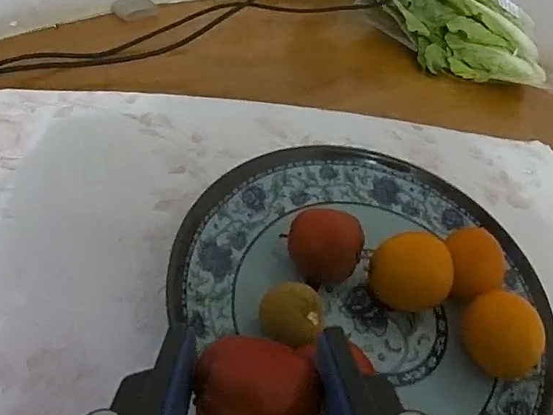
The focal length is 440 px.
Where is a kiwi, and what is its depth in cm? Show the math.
Pixel: (289, 313)
Endpoints: (258, 315), (323, 315)
Size in the image = 323 − 258 = 65 px
True size ≈ 2.3 cm
Distance = focal length × true size / size in the image = 440 × 2.3 / 65 = 15.6 cm
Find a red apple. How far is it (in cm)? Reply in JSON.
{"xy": [256, 403], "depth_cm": 10.1}
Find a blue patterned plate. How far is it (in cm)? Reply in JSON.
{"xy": [416, 177], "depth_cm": 22.7}
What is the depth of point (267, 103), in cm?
29.3
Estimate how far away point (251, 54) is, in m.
0.340
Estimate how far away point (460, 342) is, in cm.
17.4
